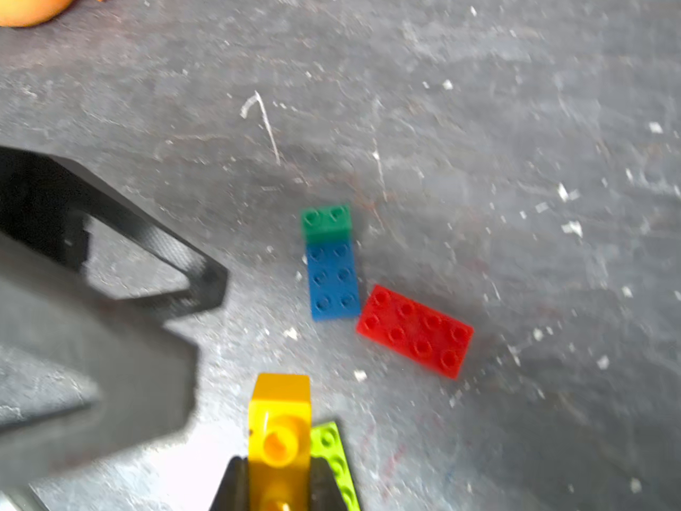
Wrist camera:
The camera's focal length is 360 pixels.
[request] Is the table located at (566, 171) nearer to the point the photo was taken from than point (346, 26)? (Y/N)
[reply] Y
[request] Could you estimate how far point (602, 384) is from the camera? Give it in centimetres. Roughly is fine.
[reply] approximately 23 centimetres
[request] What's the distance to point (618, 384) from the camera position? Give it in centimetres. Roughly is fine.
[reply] approximately 23 centimetres
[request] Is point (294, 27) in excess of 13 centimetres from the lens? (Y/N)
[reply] Y
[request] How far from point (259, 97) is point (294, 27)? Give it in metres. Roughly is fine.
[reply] approximately 0.07 metres
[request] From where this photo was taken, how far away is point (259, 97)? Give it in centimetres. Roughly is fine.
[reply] approximately 30 centimetres
